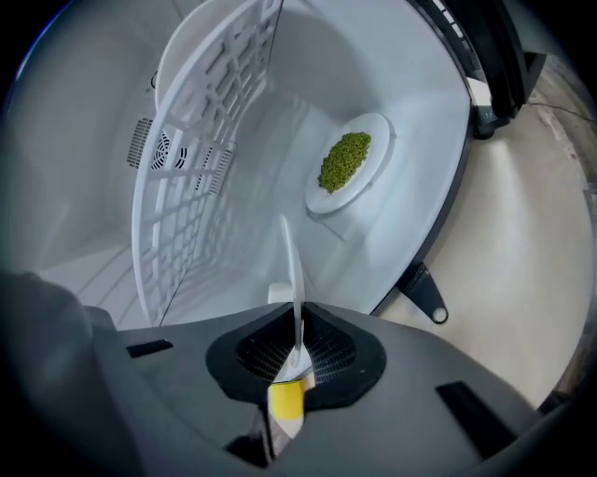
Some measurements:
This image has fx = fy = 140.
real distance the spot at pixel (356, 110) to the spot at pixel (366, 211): 15.7 centimeters
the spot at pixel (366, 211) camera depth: 12.5 centimeters
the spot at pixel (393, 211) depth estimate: 10.3 centimeters
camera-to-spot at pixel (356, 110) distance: 15.1 centimeters
